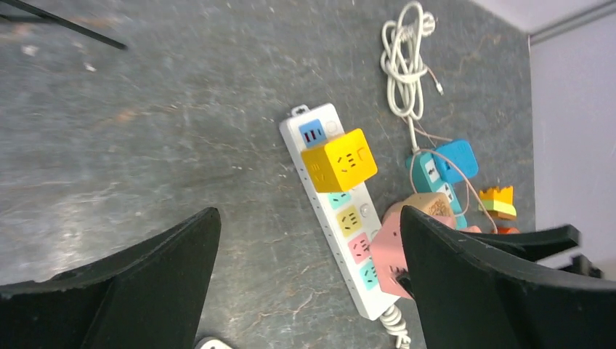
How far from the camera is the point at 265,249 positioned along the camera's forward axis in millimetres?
396

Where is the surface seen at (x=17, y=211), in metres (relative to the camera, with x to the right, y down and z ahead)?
(-0.269, 0.032, 0.283)

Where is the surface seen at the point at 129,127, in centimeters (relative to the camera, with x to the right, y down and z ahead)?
(-19.5, -5.1, 33.2)

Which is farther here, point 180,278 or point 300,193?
point 300,193

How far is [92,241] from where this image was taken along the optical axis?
309 mm

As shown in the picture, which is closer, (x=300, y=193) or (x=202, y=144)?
(x=202, y=144)

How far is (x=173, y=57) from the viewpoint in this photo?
1.175ft

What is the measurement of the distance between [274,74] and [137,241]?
26.0 cm

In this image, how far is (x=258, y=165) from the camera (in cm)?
39.9

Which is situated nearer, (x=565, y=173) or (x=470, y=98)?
(x=470, y=98)

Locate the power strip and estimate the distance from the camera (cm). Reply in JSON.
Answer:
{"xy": [328, 124], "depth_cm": 41.9}

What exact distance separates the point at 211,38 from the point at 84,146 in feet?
0.612

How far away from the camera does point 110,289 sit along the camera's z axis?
0.068 m

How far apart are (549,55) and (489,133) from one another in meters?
0.318

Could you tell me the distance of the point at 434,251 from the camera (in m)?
0.107

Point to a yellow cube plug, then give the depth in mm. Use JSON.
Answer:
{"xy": [340, 159], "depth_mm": 355}

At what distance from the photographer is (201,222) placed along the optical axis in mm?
123

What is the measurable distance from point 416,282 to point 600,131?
0.804 metres

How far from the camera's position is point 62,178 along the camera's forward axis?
0.300 meters
